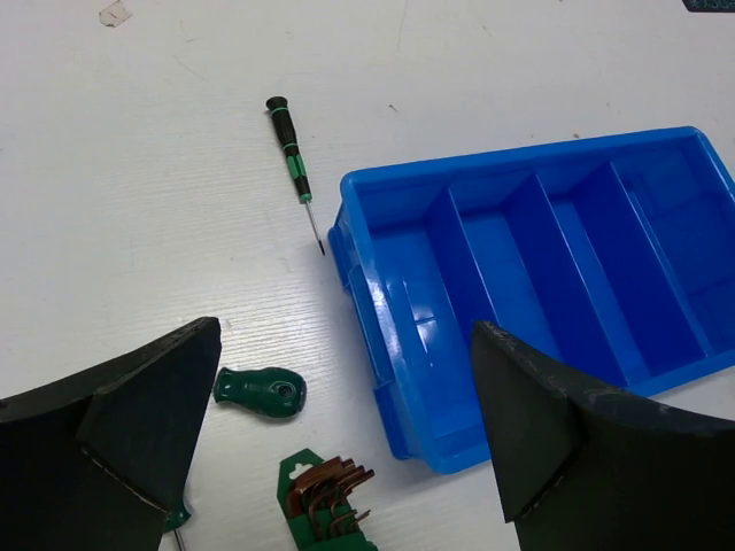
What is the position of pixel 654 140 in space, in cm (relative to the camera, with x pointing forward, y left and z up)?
(38.6, -25.5, 12.0)

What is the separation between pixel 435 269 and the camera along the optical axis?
0.386m

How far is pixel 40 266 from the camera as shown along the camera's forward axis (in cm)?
31.9

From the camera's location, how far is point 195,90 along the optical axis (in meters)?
0.393

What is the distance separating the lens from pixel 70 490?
7.5cm

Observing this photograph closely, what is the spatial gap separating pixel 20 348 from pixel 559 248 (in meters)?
0.401

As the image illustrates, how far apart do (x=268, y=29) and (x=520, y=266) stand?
32.9 cm

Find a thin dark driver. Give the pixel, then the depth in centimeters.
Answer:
(293, 161), 38.0 centimeters

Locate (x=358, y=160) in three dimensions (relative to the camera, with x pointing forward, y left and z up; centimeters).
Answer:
(40.8, 0.0, 10.8)

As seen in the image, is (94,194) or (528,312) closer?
(94,194)

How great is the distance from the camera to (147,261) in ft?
1.107

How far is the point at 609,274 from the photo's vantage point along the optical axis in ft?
1.371

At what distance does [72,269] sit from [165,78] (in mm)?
185

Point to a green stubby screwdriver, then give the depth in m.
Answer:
(262, 392), 0.298 m

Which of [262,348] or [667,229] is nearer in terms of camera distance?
[262,348]

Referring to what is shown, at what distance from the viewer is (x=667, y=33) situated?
1.890 feet

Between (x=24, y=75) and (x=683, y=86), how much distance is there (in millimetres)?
700

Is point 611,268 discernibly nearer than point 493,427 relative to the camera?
No

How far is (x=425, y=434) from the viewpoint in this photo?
0.843 feet
